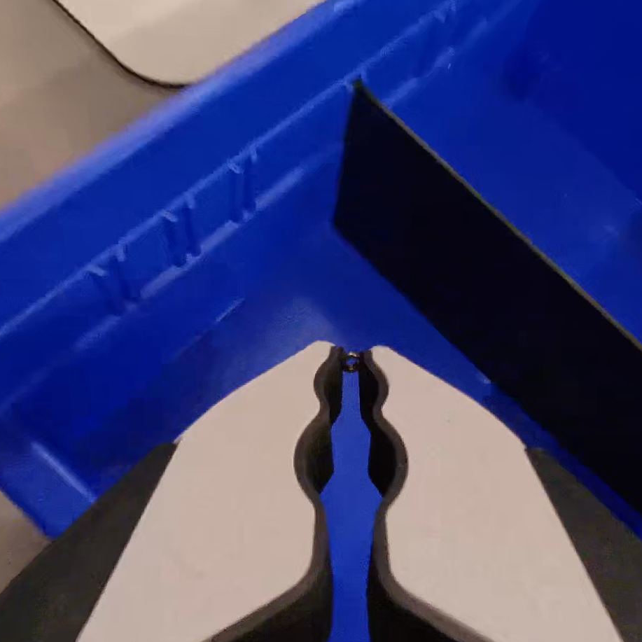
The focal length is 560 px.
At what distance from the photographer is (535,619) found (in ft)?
0.20

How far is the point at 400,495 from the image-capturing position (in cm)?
8.2

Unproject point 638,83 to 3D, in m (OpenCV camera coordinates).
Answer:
(0.141, -0.101, 0.256)

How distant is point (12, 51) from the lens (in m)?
0.26

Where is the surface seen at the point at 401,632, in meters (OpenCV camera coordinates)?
(0.011, 0.040, 0.067)

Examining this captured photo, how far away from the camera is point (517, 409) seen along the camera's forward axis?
0.753 ft

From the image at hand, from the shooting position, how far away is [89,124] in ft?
0.82

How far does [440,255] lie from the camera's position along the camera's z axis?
0.662 feet

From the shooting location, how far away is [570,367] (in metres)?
0.19

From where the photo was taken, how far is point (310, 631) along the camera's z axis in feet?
0.23

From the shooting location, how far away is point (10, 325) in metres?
0.14

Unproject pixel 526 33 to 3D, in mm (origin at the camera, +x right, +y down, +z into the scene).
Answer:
(98, -130, 278)
